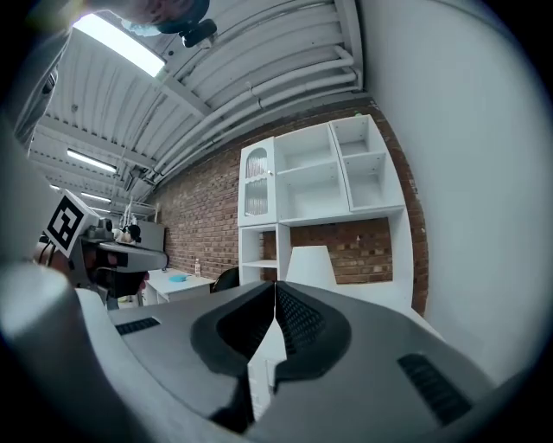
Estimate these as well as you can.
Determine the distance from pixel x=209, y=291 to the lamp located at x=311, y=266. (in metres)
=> approximately 1.23 metres
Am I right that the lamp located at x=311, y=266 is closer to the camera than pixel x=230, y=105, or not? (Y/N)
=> Y
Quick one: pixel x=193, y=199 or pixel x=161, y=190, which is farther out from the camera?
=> pixel x=161, y=190
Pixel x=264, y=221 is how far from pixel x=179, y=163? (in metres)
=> approximately 2.22 metres
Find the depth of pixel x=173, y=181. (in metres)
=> approximately 2.24 metres
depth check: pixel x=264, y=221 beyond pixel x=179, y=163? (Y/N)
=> N
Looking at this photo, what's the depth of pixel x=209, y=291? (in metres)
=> approximately 1.17 metres
